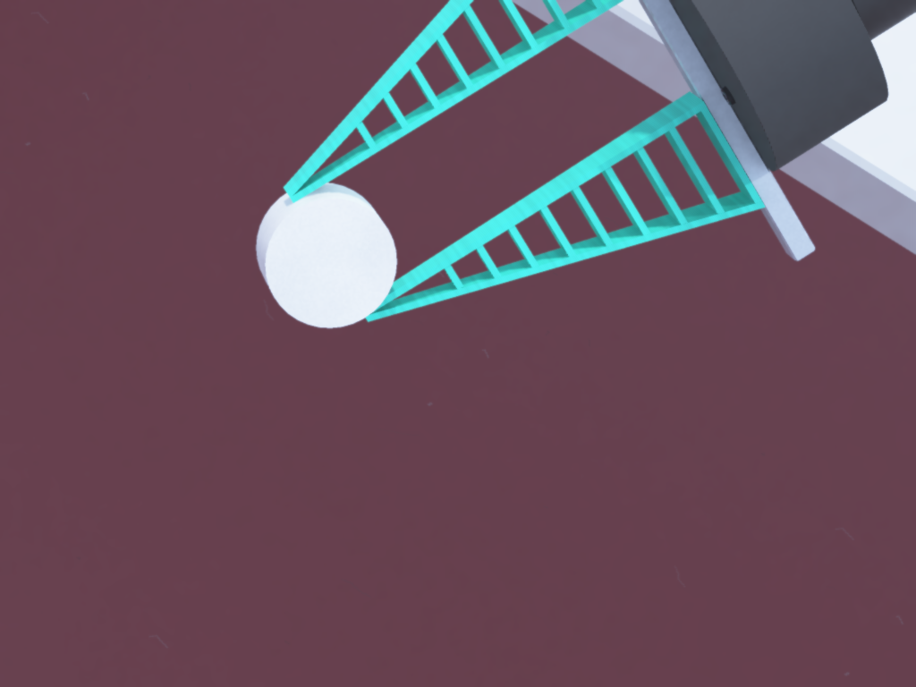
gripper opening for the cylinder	3.2 cm
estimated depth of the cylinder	87.9 cm
